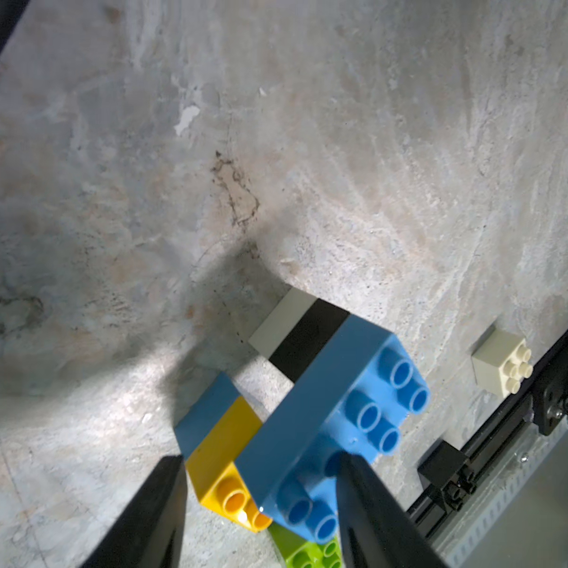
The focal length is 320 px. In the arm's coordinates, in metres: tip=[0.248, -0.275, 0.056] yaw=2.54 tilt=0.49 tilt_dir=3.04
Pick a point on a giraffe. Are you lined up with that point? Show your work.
Giraffe: at (322, 419)
Spot straight below the gripper: (259, 469)
Offset right in the image ≈ 0.017 m
Offset up in the image ≈ 0.016 m
Image right, in the arm's axes = (cos(yaw), sin(yaw)) = (cos(2.54), sin(2.54)) = (-0.824, 0.566)
Image up, in the arm's axes = (-sin(yaw), cos(yaw)) = (-0.566, -0.824)
Move = offset right × image right + offset up × image up = 0.017 × (-0.824, 0.566) + 0.016 × (-0.566, -0.824) = (-0.023, -0.004) m
New position = tip + move = (0.248, -0.275) + (-0.023, -0.004) = (0.225, -0.279) m
Length of the move = √((-0.023)² + (-0.004)²) = 0.023 m
Lined up (within 0.02 m)? 0.023 ≥ 0.02, so no
